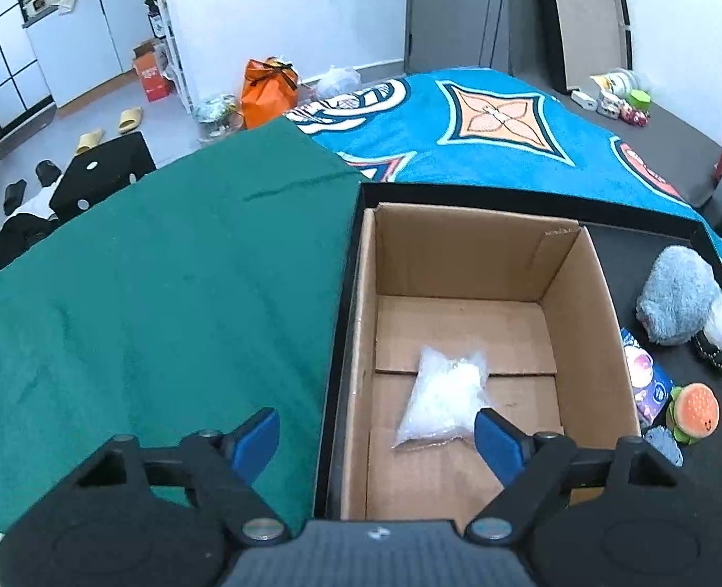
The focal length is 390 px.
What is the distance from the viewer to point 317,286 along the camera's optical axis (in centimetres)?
33.3

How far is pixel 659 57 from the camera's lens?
59.7cm

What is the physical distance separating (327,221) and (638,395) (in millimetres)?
317

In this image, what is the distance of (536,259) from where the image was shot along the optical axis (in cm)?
25.7

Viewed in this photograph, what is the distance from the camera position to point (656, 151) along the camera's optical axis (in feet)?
1.680

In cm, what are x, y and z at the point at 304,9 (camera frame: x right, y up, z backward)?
(-21.2, 101.9, -111.3)

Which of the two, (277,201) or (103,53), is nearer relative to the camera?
(277,201)

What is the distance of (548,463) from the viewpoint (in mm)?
76

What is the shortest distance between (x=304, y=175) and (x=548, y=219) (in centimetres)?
27.8

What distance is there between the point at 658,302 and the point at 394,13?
1541mm

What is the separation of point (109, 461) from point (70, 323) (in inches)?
13.83

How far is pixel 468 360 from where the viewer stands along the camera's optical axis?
0.235 metres

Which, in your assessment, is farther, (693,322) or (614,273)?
(614,273)

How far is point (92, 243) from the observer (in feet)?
1.274

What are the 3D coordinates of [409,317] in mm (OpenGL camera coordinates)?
(37, -18, -293)

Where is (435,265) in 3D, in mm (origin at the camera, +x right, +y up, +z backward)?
(53, 20, -276)

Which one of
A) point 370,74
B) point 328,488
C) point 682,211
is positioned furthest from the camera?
point 370,74

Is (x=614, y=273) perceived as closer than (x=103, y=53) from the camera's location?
Yes

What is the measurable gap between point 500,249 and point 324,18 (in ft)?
4.485

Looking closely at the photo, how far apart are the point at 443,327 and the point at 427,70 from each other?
148.5 cm

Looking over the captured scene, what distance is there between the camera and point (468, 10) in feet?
3.448

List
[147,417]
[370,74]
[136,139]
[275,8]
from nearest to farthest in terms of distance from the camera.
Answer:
[147,417], [136,139], [275,8], [370,74]

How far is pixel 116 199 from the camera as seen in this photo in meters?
0.428
